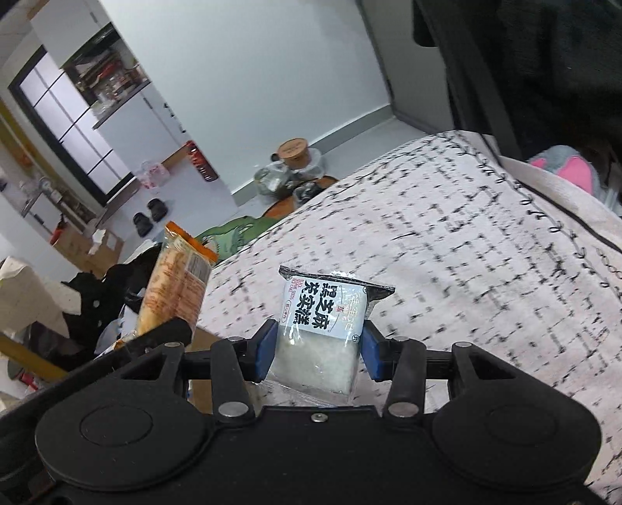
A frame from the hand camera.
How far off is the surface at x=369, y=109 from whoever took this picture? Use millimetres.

1308

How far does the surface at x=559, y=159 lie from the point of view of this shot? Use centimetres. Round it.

23

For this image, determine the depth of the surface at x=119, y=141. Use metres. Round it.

1.83

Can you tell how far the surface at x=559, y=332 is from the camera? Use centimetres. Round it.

18

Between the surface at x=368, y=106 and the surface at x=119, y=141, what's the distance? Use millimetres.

1971

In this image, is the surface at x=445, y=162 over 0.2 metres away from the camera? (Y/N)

Y

